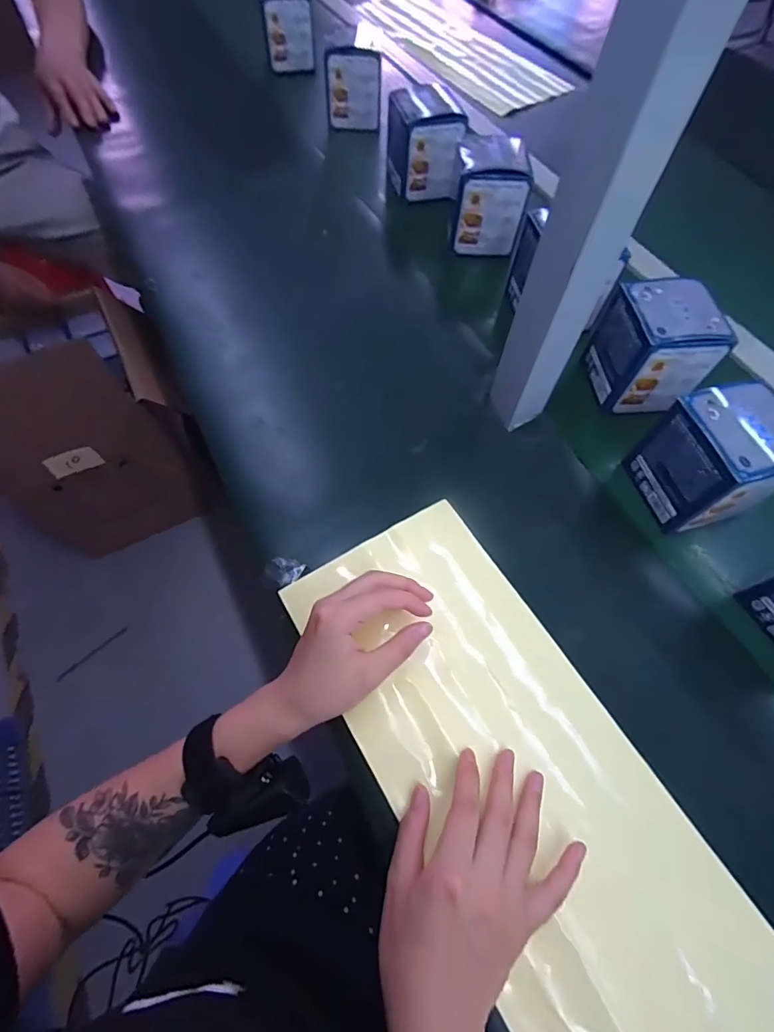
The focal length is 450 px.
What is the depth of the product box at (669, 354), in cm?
43.4
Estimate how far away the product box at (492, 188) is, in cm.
54.6
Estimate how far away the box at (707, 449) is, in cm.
37.9
